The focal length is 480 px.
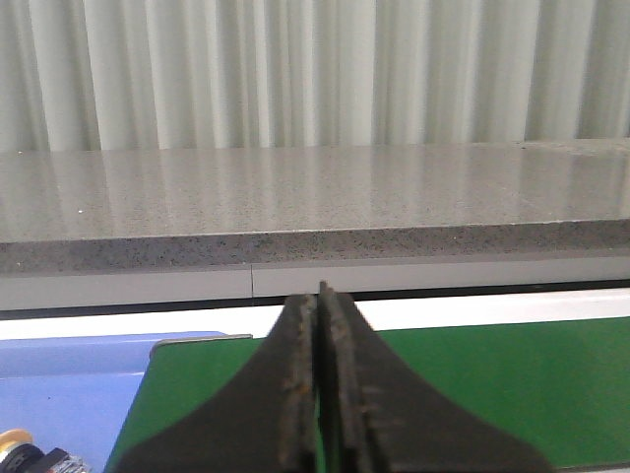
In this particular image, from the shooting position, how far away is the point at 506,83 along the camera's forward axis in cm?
107.6

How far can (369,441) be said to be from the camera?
6.2 cm

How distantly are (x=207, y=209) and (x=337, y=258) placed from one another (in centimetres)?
19.7

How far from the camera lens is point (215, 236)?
0.556m

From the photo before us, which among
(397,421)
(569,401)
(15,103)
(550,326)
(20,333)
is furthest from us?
(15,103)

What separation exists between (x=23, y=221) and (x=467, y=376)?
0.559 metres

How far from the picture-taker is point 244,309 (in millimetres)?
578

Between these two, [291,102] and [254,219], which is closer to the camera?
[254,219]

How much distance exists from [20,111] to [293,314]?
3.910ft

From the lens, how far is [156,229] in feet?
1.895

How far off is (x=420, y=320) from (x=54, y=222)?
0.462 metres

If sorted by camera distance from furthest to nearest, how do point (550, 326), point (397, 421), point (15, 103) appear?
point (15, 103) → point (550, 326) → point (397, 421)

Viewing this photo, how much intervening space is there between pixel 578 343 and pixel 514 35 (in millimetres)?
858

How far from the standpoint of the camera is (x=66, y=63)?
1049 millimetres

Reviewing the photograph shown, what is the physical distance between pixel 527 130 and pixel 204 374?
1005mm

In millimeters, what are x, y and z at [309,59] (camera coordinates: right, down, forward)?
(-13, -332, 1039)

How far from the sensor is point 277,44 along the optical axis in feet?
3.439

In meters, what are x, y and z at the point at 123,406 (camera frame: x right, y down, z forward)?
(-0.164, 0.163, 0.415)

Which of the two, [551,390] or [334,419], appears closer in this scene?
[334,419]

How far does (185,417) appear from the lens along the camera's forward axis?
0.213 ft

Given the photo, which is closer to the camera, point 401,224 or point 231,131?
point 401,224

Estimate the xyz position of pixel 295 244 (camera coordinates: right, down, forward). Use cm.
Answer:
(-2.4, 3.6, 56.7)

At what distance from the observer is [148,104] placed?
1086 mm
